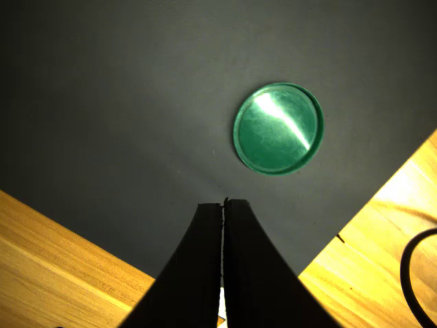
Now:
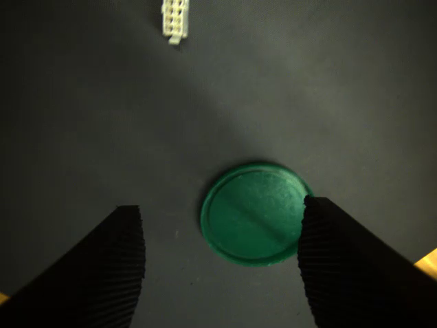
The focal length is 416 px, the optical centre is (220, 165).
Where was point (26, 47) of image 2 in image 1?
out of view
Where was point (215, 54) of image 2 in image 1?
out of view
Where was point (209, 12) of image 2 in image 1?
out of view
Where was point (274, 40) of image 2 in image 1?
out of view
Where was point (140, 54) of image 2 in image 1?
out of view
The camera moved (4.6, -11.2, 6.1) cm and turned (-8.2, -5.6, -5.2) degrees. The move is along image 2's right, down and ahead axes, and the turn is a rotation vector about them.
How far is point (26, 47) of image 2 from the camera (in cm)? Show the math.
Same point in image 1: out of view, so can't triangulate
Estimated depth ≈ 23.2 cm
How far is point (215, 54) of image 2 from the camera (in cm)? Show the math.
Same point in image 1: out of view, so can't triangulate
Estimated depth ≈ 23.9 cm
